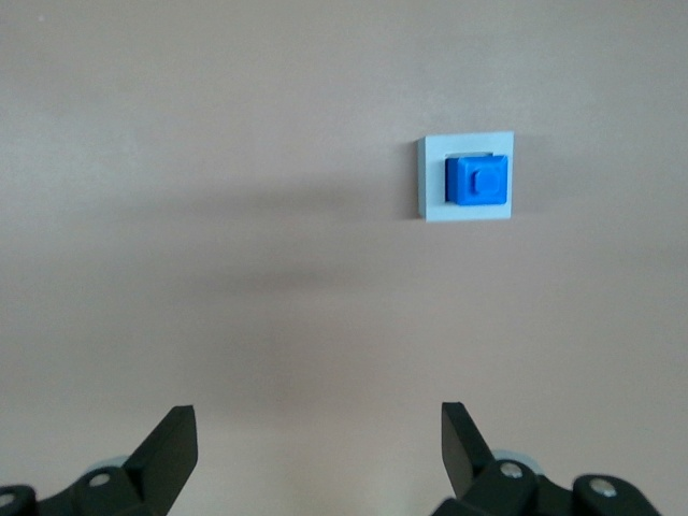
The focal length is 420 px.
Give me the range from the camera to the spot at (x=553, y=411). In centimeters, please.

57.5 centimeters

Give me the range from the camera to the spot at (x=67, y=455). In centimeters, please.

64.2 centimeters

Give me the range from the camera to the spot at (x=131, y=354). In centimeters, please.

59.5 centimeters

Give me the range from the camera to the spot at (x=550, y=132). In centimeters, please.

49.4 centimeters

